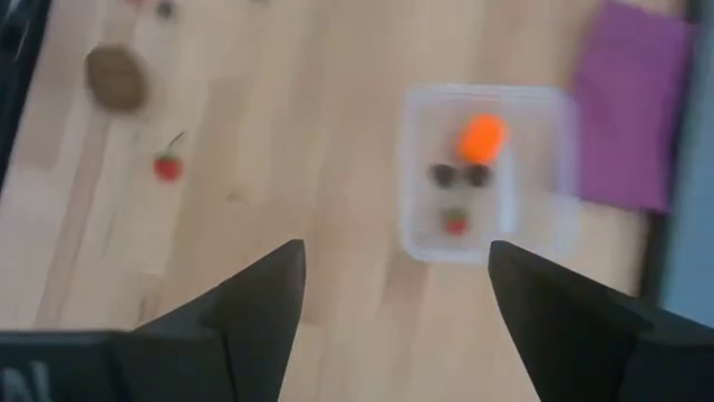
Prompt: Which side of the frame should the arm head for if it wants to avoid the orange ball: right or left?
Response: Left.

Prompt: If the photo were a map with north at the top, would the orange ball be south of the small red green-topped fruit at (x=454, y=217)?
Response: No.

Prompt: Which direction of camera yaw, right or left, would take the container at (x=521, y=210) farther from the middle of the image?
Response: Left.

